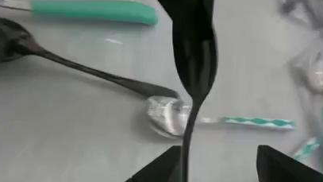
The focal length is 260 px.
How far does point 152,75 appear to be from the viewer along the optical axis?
9.42 inches

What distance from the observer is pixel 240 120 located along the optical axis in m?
0.23

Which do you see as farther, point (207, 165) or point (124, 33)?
point (124, 33)

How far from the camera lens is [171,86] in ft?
0.79

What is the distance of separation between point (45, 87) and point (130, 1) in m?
0.11

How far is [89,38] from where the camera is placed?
0.23 m

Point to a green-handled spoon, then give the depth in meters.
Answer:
(90, 9), 0.232 meters

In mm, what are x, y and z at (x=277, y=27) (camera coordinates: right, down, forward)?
(169, -93, 363)

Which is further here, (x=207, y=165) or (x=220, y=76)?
(x=220, y=76)

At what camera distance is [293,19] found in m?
0.39

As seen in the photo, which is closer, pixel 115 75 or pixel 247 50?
pixel 115 75

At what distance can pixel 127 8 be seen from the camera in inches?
9.70

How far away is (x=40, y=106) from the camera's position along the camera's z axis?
0.623 ft

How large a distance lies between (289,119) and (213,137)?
113 mm

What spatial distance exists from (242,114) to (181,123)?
82 millimetres

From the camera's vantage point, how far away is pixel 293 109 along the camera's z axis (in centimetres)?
29.1

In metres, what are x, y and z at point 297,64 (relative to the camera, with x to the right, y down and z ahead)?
(0.189, -0.038, 0.337)

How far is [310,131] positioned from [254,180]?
11.3cm
